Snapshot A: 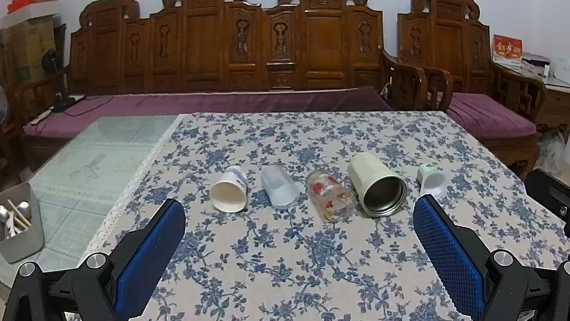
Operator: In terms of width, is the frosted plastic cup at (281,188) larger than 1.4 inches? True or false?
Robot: true
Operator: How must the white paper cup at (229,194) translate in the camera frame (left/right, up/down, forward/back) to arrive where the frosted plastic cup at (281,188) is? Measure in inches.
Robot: right by 3.8 inches, up by 0.2 inches, forward by 1.4 inches
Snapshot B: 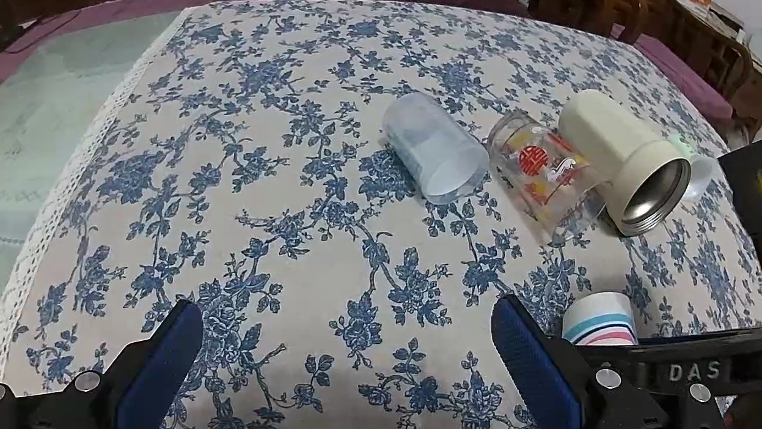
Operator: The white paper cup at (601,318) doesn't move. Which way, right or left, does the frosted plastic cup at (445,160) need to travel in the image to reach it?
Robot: right
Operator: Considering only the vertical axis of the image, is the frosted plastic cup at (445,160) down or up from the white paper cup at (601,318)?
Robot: up
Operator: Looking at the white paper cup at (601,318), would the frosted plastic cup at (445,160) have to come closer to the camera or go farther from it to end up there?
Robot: closer
